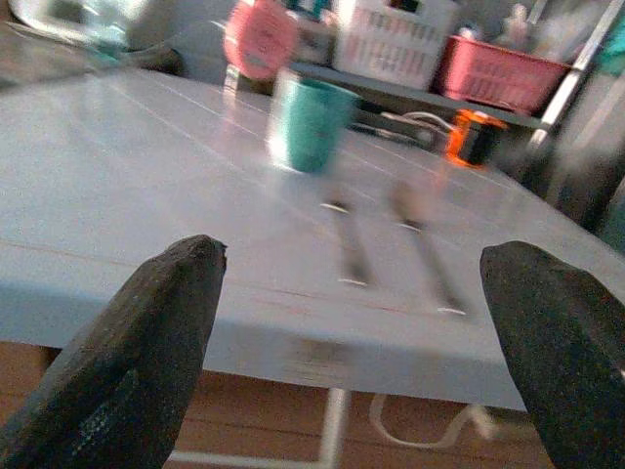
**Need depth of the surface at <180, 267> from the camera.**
7.8 centimeters

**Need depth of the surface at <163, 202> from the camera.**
31.1 centimeters

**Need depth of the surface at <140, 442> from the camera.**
6.1 centimeters

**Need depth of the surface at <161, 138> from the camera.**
45.3 centimeters

